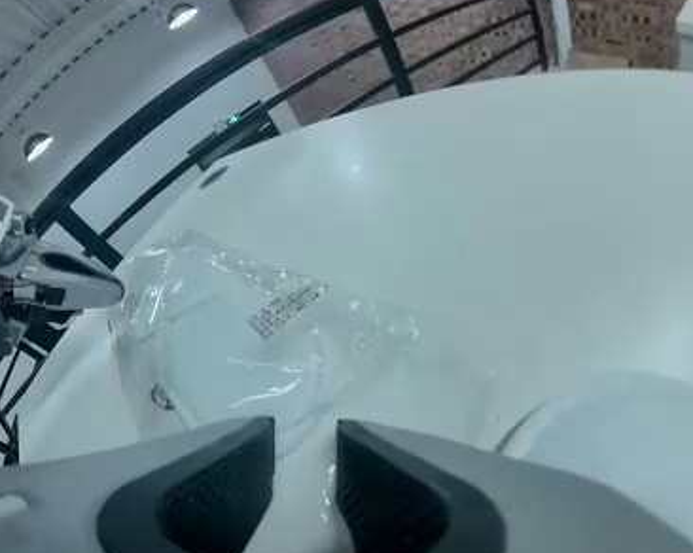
Input: Give me the depth of the spot at 413,377. (in centimetres)
Output: 12.0 centimeters
Input: Report the depth value at the spot at 387,300. (in centimetres)
Output: 15.3 centimeters
Input: I'd like the distance from the camera to the spot at 455,311. (in centimetres)
Output: 13.3 centimeters
